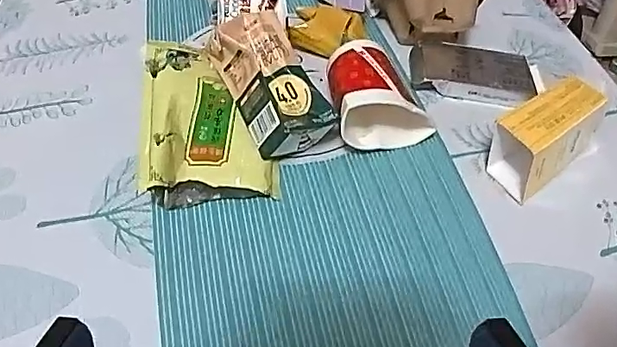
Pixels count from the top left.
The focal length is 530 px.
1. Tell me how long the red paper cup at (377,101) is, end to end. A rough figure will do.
In the real world, the longest dimension of the red paper cup at (377,101) is about 0.09 m.
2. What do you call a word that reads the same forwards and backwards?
A word that reads the same both ways is called a palindrome.
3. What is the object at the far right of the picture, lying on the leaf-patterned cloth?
It is a yellow box with an open end.
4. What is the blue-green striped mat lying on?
The striped mat is lying on a pale cloth with a leaf pattern.
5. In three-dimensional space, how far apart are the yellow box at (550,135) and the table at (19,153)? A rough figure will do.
A string stretched from the yellow box at (550,135) to the table at (19,153) would measure 0.40 m.
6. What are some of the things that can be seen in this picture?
Paper cup, cartons, wrappers, striped mat, patterned tablecloth
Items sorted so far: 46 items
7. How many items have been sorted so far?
So far, 46 items have been sorted.
